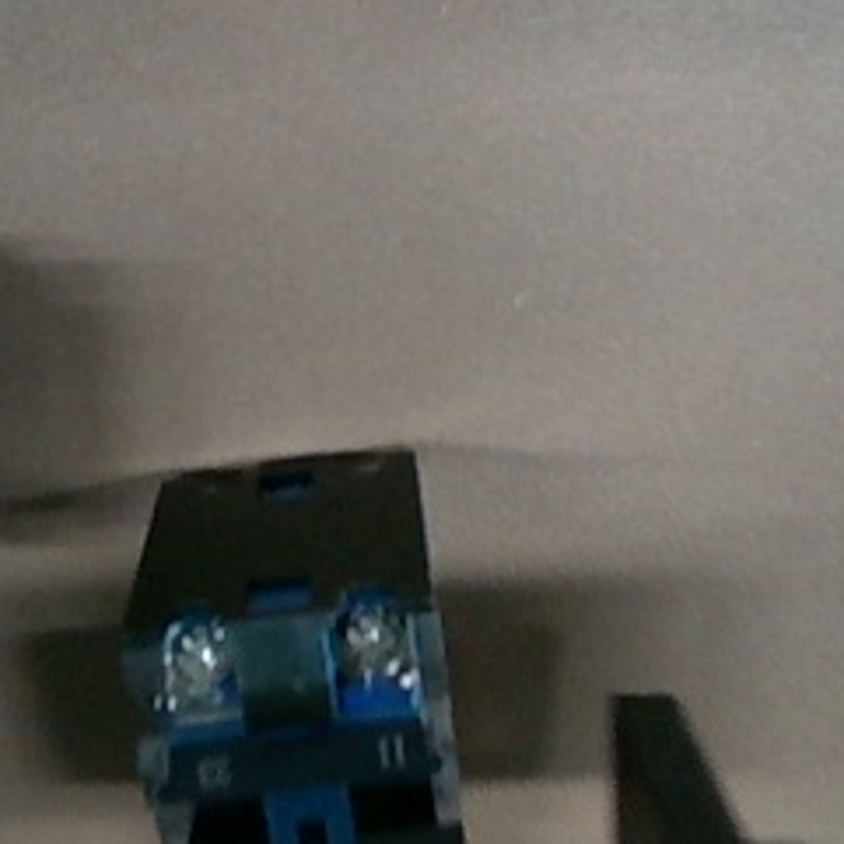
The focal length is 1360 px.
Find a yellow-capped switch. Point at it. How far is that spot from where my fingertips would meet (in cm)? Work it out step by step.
Where the fingertips would meet: at (276, 740), depth ≈ 16.4 cm
Yellow-capped switch: at (306, 754), depth ≈ 12.7 cm
Ahead = object depth − fingertip depth = 12.7 − 16.4 = -3.7 cm
Right of the fingertips ≈ 0.5 cm
Down from the fingertips ≈ -1.2 cm
Distance = √(ahead² + right² + down²) = √((-3.7)² + 0.5² + (-1.2)²) = 3.9 cm
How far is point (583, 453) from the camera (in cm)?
15.4
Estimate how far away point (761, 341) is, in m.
0.150
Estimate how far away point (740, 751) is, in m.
0.166
